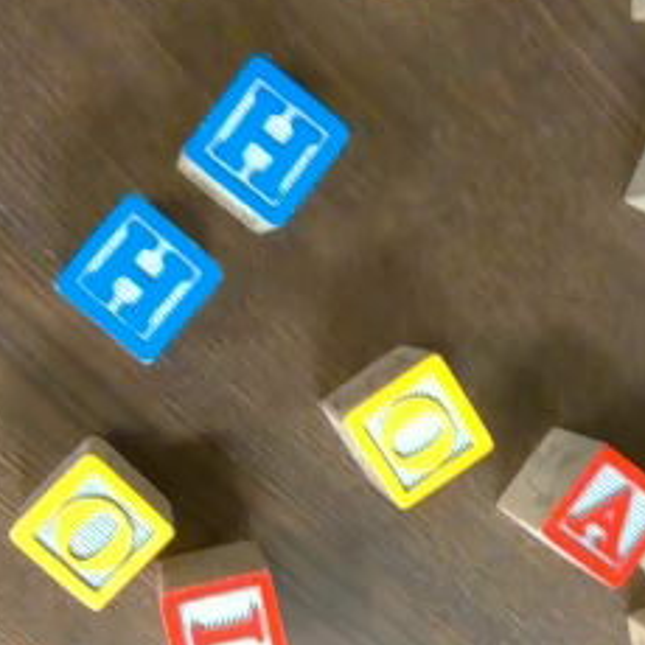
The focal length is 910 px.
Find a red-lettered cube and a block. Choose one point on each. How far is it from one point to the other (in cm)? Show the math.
Red-lettered cube: at (222, 607), depth ≈ 23.7 cm
Block: at (96, 525), depth ≈ 23.0 cm
Gap in the image plane ≈ 3.8 cm
Depth gap = 23.7 - 23.0 = 0.7 cm
Total distance = √(gap in the image plane² + depth gap²) = √(3.8² + 0.7²) = 3.9 cm
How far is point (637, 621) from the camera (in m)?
0.279
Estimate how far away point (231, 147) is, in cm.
21.8
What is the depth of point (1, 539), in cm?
25.8
